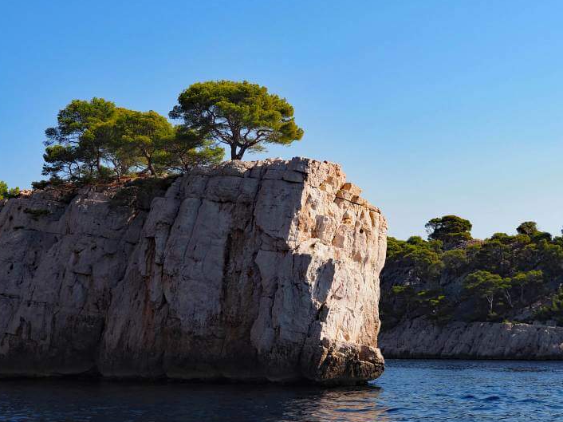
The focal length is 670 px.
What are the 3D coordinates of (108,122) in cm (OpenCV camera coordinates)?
(-1392, -710, 5418)

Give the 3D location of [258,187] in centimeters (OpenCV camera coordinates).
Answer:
(-141, -149, 4181)

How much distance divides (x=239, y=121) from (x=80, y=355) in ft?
68.2

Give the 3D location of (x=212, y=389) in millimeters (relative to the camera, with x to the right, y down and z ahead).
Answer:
(-3695, 9575, 36111)

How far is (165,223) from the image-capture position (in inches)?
1707

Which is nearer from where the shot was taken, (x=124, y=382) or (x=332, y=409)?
(x=332, y=409)

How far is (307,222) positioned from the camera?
40.9 metres

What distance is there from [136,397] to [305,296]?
10841mm

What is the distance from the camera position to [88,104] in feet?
190

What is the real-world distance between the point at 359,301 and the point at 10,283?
77.1 feet

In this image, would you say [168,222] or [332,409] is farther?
[168,222]

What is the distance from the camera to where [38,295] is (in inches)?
1771

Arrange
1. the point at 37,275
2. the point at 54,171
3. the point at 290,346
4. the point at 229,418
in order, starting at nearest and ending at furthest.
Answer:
the point at 229,418, the point at 290,346, the point at 37,275, the point at 54,171

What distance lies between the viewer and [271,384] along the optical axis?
38455 millimetres

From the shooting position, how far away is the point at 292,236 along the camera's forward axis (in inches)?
1566

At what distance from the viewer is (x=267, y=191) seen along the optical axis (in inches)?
1613

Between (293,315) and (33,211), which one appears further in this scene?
(33,211)

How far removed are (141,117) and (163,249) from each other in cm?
1635

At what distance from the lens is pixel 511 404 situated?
1292 inches

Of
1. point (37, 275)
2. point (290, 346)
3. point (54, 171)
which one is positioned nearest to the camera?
point (290, 346)

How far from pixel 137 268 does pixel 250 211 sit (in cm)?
856

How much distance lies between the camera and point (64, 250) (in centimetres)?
4638

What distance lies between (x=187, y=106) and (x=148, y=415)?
3143 cm
